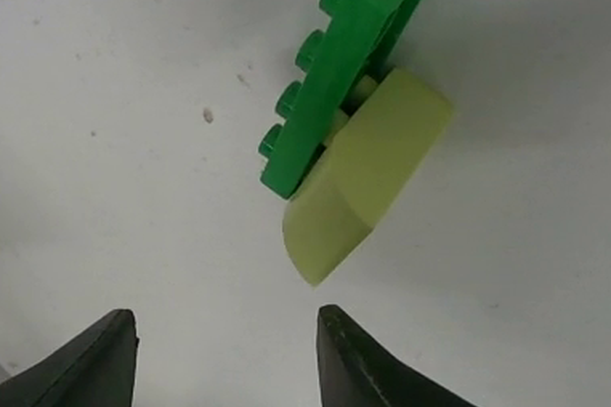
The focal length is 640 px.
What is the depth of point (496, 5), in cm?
13.4
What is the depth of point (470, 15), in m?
0.139
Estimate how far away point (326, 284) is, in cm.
23.8
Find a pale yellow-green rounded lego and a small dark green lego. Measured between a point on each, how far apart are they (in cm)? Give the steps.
Pale yellow-green rounded lego: pixel (368, 161), depth ≈ 14.0 cm
Small dark green lego: pixel (371, 0), depth ≈ 11.6 cm
Offset in the image plane ≈ 2.7 cm
Depth offset = 14.0 − 11.6 = 2.4 cm
Straight-line distance = √(offset in the image plane² + depth offset²) = √(2.7² + 2.4²) = 3.6 cm
